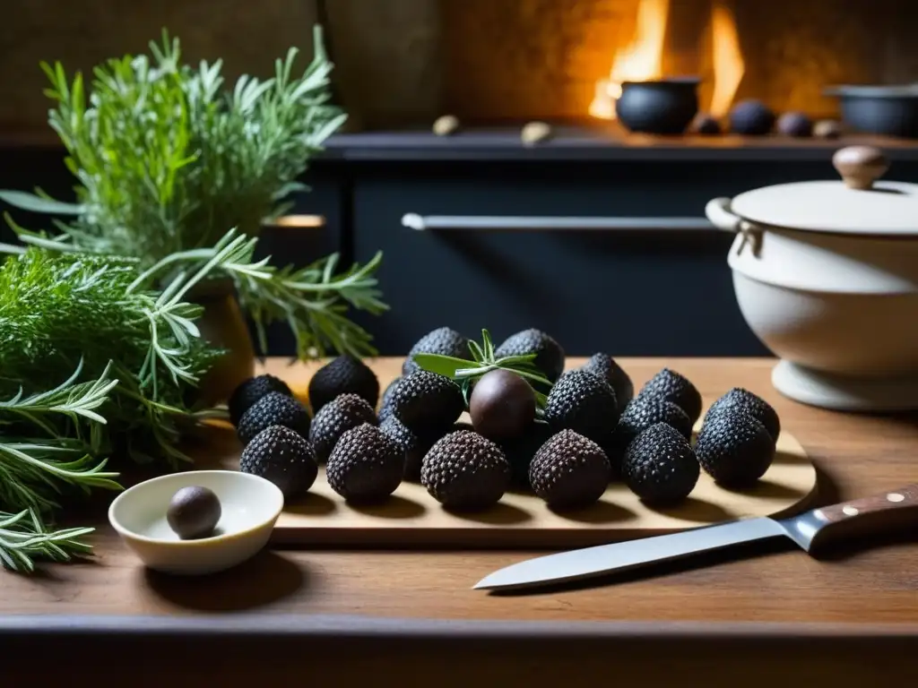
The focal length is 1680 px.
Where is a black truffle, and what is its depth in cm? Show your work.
Location: (465, 470)
Opposite edges: (421, 464), (509, 478)
Span in pixels = sqrt((509 - 421)^2 + (478 - 464)^2) = 89 px
Real span ≈ 4.7 cm
Distance = focal length * real span / span in pixels = 1680 * 4.7 / 89 = 88.7 cm
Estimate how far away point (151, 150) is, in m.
1.060
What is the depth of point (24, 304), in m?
0.905
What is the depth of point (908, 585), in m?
0.828
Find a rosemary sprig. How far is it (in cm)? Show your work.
Location: (485, 366)
Opposite edges: (411, 356), (550, 382)
Span in pixels = sqrt((550 - 411)^2 + (382 - 356)^2) = 141 px
Real span ≈ 8.0 cm
Distance = focal length * real span / span in pixels = 1680 * 8.0 / 141 = 95.3 cm
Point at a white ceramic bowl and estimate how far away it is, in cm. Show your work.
Location: (202, 553)
Opposite edges: (114, 528), (279, 512)
Span in pixels = sqrt((279 - 114)^2 + (528 - 512)^2) = 166 px
Real span ≈ 8.4 cm
Distance = focal length * real span / span in pixels = 1680 * 8.4 / 166 = 85.0 cm
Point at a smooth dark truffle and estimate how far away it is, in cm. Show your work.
Location: (343, 382)
Opposite edges: (309, 387), (376, 376)
Span in pixels = sqrt((376 - 309)^2 + (387 - 376)^2) = 68 px
Real span ≈ 4.1 cm
Distance = focal length * real span / span in pixels = 1680 * 4.1 / 68 = 101.3 cm
